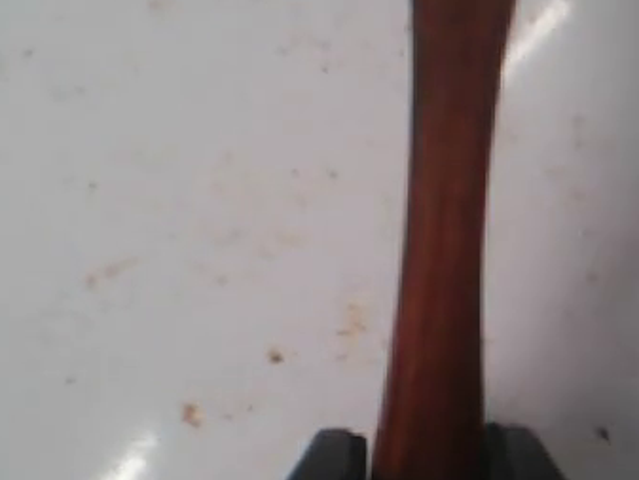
Prompt: I'm wondering how far point (x=399, y=359) is from point (x=340, y=389). I need it in centimetres.
Response: 4.0 cm

Prompt: Along the viewing direction, how far away is point (x=467, y=186) (centimetres)?
Response: 9.4 cm

Prompt: Can you measure point (x=241, y=23) to point (x=442, y=196) (centimetres)?
Response: 4.1 cm

Prompt: Q: distance between point (x=351, y=315) and point (x=467, y=186) (centimetres)?
Response: 4.6 cm

Prompt: depth from camera for point (x=340, y=389)
I need it in centimetres.
Response: 14.0 cm

Prompt: Tell me the distance from the viewpoint to point (x=241, y=23). I need it in centimetres.
Response: 12.0 cm

